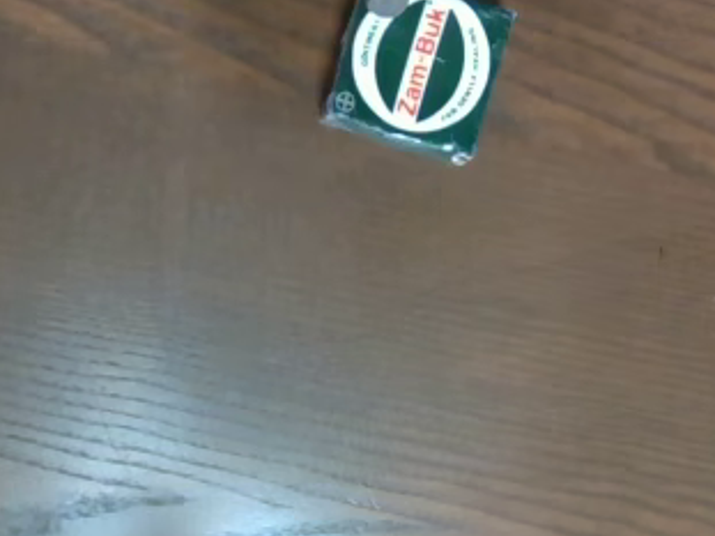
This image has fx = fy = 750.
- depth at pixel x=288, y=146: 32.1 centimeters
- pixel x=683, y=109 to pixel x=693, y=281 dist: 7.9 centimeters
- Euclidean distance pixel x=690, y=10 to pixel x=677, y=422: 19.0 centimeters
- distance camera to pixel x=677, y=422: 35.9 centimeters
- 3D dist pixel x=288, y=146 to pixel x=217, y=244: 5.2 centimeters
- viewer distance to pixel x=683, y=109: 34.6 centimeters
